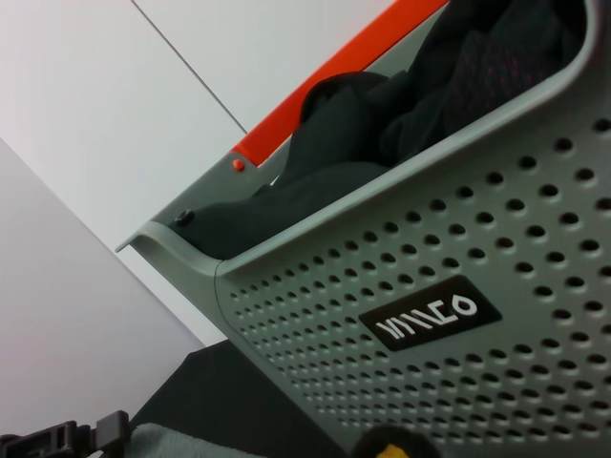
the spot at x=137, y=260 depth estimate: 83.3 centimeters.
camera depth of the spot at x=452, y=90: 16.5 centimeters.
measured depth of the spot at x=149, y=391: 82.6 centimeters.
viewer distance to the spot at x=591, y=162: 14.7 centimeters.
